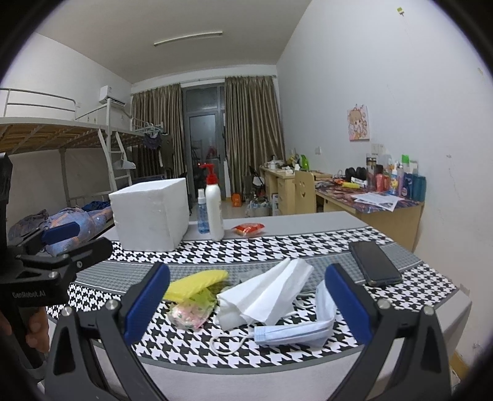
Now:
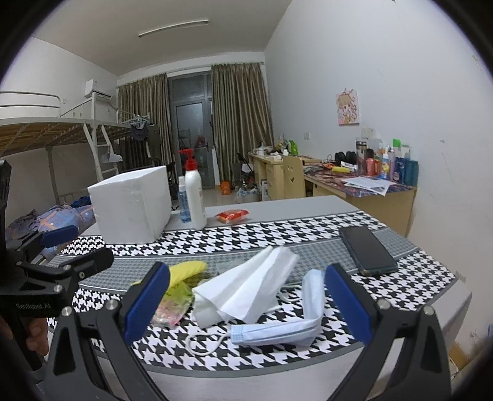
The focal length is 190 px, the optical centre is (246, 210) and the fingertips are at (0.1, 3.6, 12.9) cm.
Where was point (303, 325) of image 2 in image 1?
[318, 325]
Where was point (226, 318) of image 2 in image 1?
[249, 321]
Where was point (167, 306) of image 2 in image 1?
[192, 310]
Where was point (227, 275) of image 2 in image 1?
[250, 282]
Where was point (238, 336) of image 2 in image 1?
[260, 336]
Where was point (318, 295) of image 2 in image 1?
[331, 302]
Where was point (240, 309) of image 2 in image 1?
[262, 313]
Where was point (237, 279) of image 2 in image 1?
[259, 286]
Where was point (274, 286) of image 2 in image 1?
[292, 293]
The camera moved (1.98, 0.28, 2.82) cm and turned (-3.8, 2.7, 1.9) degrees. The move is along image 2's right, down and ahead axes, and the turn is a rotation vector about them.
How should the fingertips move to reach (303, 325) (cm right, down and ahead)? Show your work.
Same point in image 1: (318, 325)
Lens distortion: too large to triangulate
Depth by eye ~ 14.6 cm
Right of the camera ~ 5.2 cm
Down from the camera ~ 10.6 cm
From the fingertips = (right, down, depth) - fingertips = (5.2, 10.6, 14.6) - (0.1, 3.6, 12.9) = (5.1, 7.0, 1.7) cm
Between the fingers? no
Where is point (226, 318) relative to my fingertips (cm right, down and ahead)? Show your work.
Same point in image 1: (249, 321)
Lens distortion: too large to triangulate
Depth by eye ~ 18.4 cm
Right of the camera ~ -2.2 cm
Down from the camera ~ 12.0 cm
From the fingertips = (right, down, depth) - fingertips = (-2.2, 12.0, 18.4) - (0.1, 3.6, 12.9) = (-2.3, 8.4, 5.5) cm
Between the fingers? no
